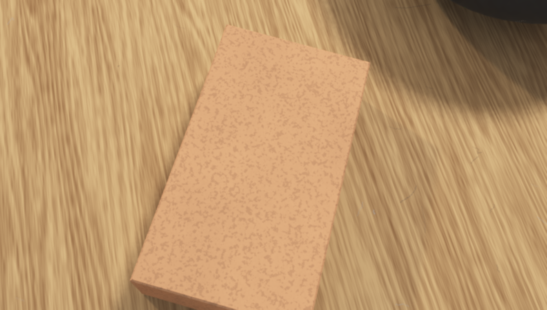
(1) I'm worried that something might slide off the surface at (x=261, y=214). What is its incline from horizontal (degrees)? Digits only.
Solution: 0
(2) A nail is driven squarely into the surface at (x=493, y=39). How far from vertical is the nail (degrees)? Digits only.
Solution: 0
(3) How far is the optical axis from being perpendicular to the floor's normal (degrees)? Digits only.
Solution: 66
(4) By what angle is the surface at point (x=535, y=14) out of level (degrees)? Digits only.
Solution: 73
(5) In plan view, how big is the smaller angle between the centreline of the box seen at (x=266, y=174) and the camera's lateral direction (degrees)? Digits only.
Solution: 75
